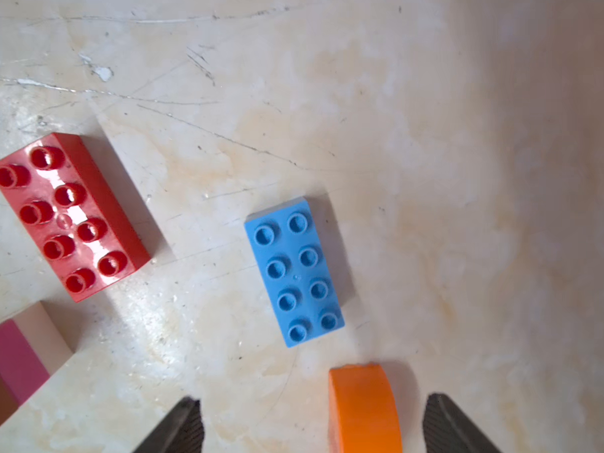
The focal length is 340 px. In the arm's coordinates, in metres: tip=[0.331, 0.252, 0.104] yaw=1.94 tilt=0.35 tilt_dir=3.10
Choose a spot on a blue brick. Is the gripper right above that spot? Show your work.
Blue brick: pixel (295, 271)
Where the gripper would land: (289, 319)
Gap right in the image ≈ 0.004 m
Gap up in the image ≈ 0.023 m
Image right, in the arm's axes = (cos(yaw), sin(yaw)) = (cos(1.94), sin(1.94)) = (-0.361, 0.933)
Image up, in the arm's axes = (-sin(yaw), cos(yaw)) = (-0.933, -0.361)
Move = gap right × image right + gap up × image up = 0.004 × (-0.361, 0.933) + 0.023 × (-0.933, -0.361) = (-0.023, -0.005) m
Goal = tip + move = (0.331, 0.252) + (-0.023, -0.005) = (0.308, 0.247) m
Distance to move = √((-0.023)² + (-0.005)²) = 0.024 m
Lined up (within 0.02 m)? 0.024 ≥ 0.02, so no
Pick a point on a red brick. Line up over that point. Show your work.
Red brick: pixel (68, 216)
Where the gripper would land: (289, 319)
Gap right in the image ≈ -0.097 m
Gap up in the image ≈ 0.048 m
Image right, in the arm's axes = (cos(yaw), sin(yaw)) = (cos(1.94), sin(1.94)) = (-0.361, 0.933)
Image up, in the arm's axes = (-sin(yaw), cos(yaw)) = (-0.933, -0.361)
Move = gap right × image right + gap up × image up = -0.097 × (-0.361, 0.933) + 0.048 × (-0.933, -0.361) = (-0.010, -0.108) m
Goal = tip + move = (0.331, 0.252) + (-0.010, -0.108) = (0.321, 0.144) m
Distance to move = √((-0.010)² + (-0.108)²) = 0.108 m
Lined up before moving (within 0.02 m)? 0.108 ≥ 0.02, so no
